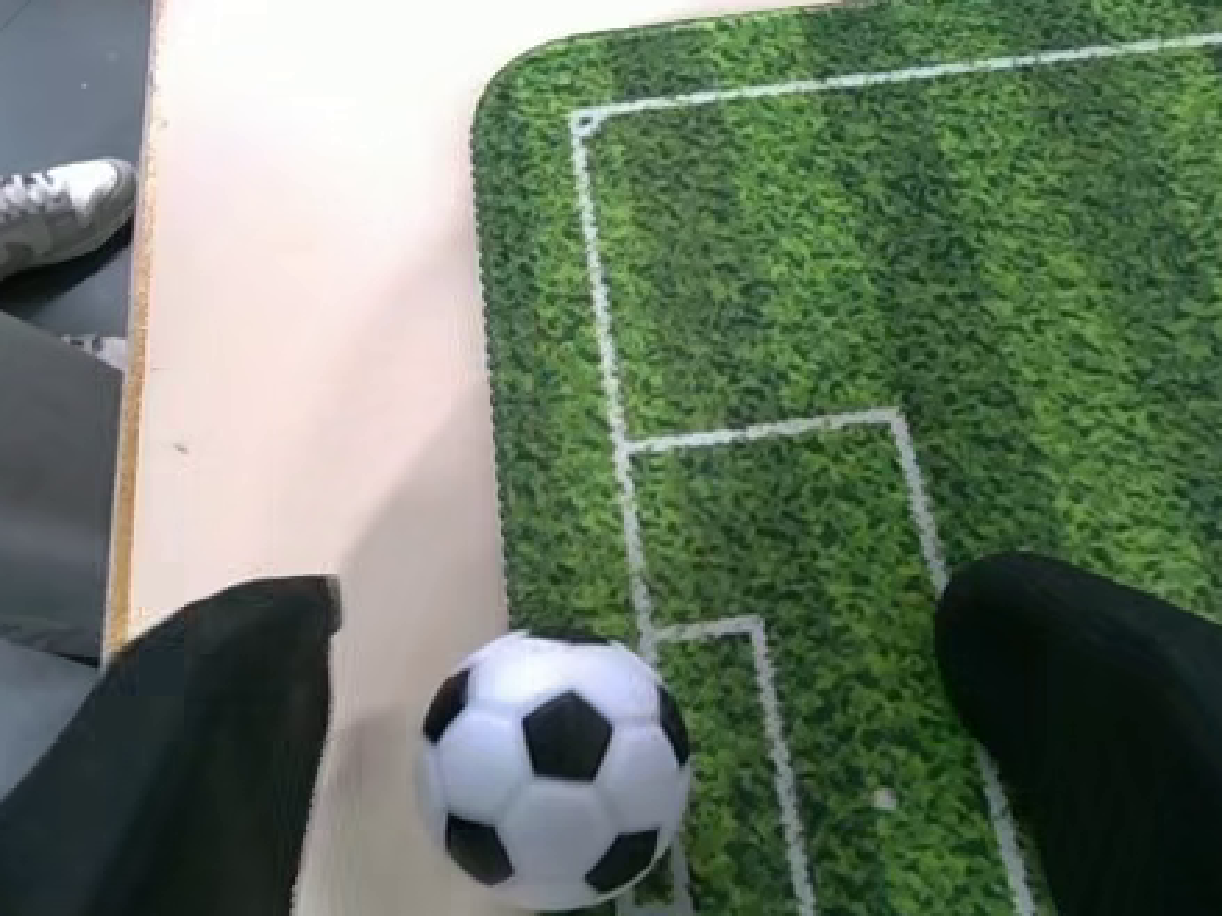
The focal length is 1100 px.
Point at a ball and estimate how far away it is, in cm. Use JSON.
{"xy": [558, 747], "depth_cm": 8.6}
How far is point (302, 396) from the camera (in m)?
0.130
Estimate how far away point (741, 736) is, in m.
0.106
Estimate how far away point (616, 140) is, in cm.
13.9
